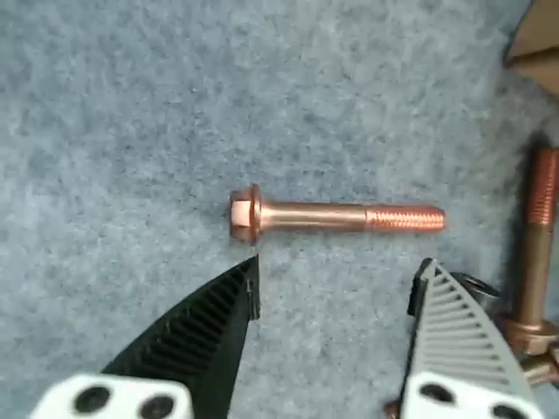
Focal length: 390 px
For this image, determine the depth of the carpet at [132, 105]. Use mm. Digits only.
128
Give the 3D distance separating the carpet at [132, 105] and point [90, 132]. Use mm. Digits only.
17
Point [318, 153]: more than 310 mm from the lens or not? (Y/N)
N
What's the spatial distance between point [476, 235] and point [19, 381], in mm? Digits only.
181
Can you tell how far point [476, 235] is from the camera, in mm? Digits only.
146
From the camera, how far is point [461, 162], in mm? Digits only.
138
